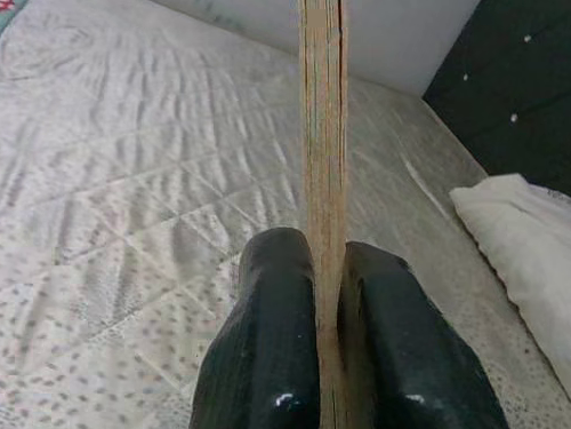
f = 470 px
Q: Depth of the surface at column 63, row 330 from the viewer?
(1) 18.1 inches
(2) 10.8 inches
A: 1
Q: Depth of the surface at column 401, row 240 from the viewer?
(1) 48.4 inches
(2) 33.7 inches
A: 2
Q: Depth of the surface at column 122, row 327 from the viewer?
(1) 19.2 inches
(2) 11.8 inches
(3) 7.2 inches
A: 1
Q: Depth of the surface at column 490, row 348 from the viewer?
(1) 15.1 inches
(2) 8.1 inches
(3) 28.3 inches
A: 3
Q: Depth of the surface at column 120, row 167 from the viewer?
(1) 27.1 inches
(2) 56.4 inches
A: 1
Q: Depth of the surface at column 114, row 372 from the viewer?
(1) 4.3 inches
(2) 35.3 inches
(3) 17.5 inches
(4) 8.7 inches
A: 3
